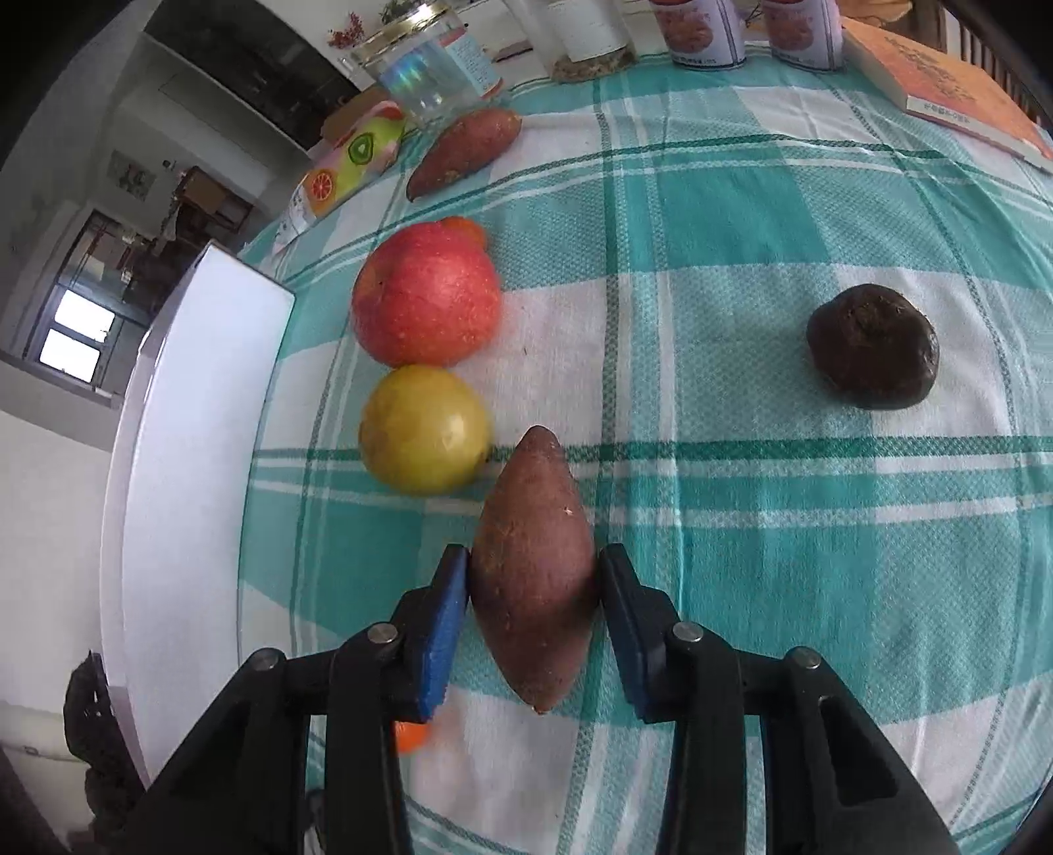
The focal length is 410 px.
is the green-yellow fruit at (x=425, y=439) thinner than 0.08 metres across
yes
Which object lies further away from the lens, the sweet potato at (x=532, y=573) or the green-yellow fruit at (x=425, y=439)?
the green-yellow fruit
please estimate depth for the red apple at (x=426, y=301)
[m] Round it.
0.14 metres
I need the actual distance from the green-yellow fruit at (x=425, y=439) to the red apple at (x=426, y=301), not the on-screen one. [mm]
51 millimetres
